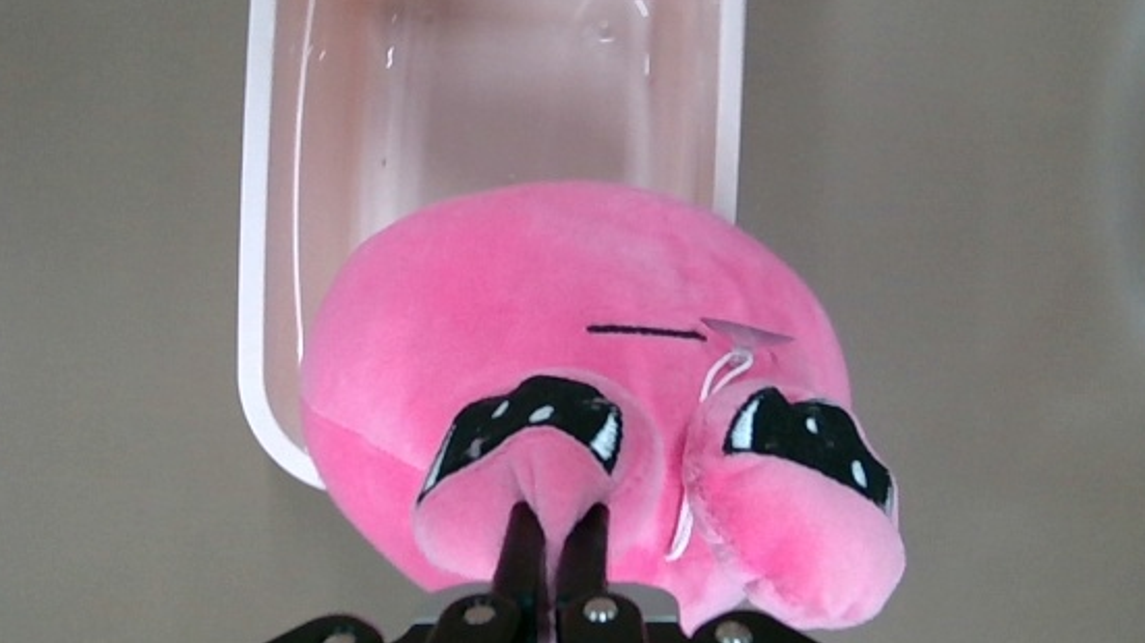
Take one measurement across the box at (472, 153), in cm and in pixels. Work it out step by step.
Physical size ≈ 23.6 cm
Opposite edges: (242, 144), (740, 164)
Size in the image = √((740 − 242)² + (164 − 144)²) = 498 px
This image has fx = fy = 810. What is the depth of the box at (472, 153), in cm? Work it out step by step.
Distance from the camera = focal length × physical size ÷ size in the image = 810 × 23.6 ÷ 498 = 38.4 cm
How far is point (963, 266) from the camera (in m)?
0.54
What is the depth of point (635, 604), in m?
0.12
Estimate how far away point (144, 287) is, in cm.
50.4
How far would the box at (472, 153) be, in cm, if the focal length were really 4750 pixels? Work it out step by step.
Distance from the camera = focal length × physical size ÷ size in the image = 4750 × 23.6 ÷ 498 = 225.1 cm
